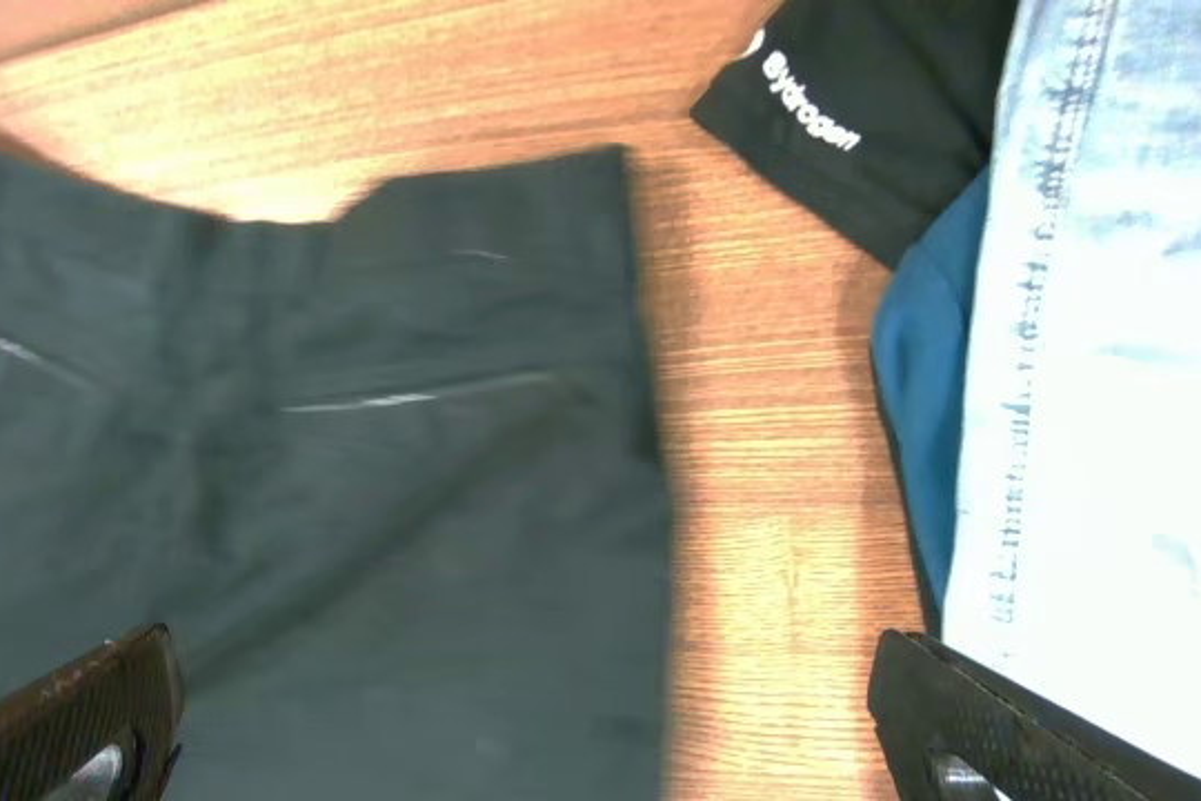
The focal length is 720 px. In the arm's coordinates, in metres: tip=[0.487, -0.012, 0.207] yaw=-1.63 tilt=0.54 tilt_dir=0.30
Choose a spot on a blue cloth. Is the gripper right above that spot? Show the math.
Blue cloth: pixel (926, 310)
Spot straight below the gripper: (646, 517)
Error right in the picture ≈ 0.103 m
Error up in the picture ≈ 0.079 m
Picture right, in the arm's axes = (cos(yaw), sin(yaw)) = (cos(-1.63), sin(-1.63)) = (-0.059, -0.998)
Picture up, in the arm's axes = (-sin(yaw), cos(yaw)) = (0.998, -0.059)
Move = error right · picture right + error up · picture up = 0.103 · (-0.059, -0.998) + 0.079 · (0.998, -0.059) = (0.073, -0.107) m
Goal = tip + move = (0.487, -0.012) + (0.073, -0.107) = (0.560, -0.119) m
Distance to move = √(0.073² + (-0.107)²) = 0.130 m
Lined up (within 0.02 m)? 0.130 ≥ 0.02, so no
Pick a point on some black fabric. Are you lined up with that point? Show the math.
Black fabric: pixel (268, 434)
Spot straight below the gripper: (646, 517)
Error right in the picture ≈ -0.181 m
Error up in the picture ≈ 0.034 m
Picture right, in the arm's axes = (cos(yaw), sin(yaw)) = (cos(-1.63), sin(-1.63)) = (-0.059, -0.998)
Picture up, in the arm's axes = (-sin(yaw), cos(yaw)) = (0.998, -0.059)
Move = error right · picture right + error up · picture up = -0.181 · (-0.059, -0.998) + 0.034 · (0.998, -0.059) = (0.045, 0.179) m
Goal = tip + move = (0.487, -0.012) + (0.045, 0.179) = (0.532, 0.167) m
Distance to move = √(0.045² + 0.179²) = 0.185 m
Lined up (within 0.02 m)? 0.185 ≥ 0.02, so no
